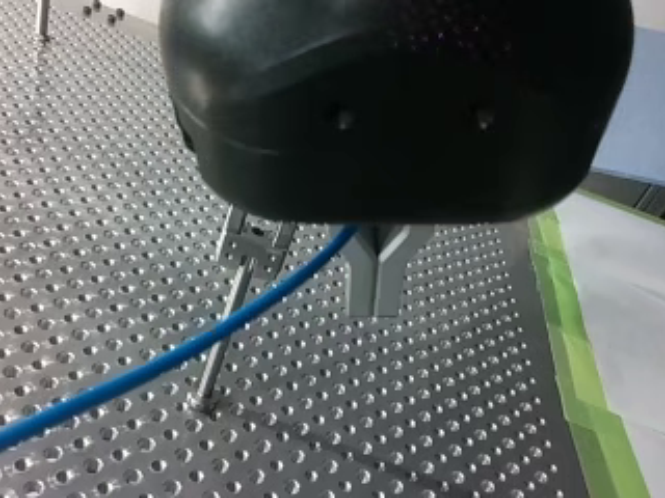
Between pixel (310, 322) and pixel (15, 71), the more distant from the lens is pixel (15, 71).
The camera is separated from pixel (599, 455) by 44.0 centimetres.
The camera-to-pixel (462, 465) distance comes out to 38.9 centimetres.
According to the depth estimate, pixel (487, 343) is 50.4 centimetres from the camera.
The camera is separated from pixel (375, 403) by 40.6 centimetres.
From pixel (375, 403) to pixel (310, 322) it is 7.6 centimetres.
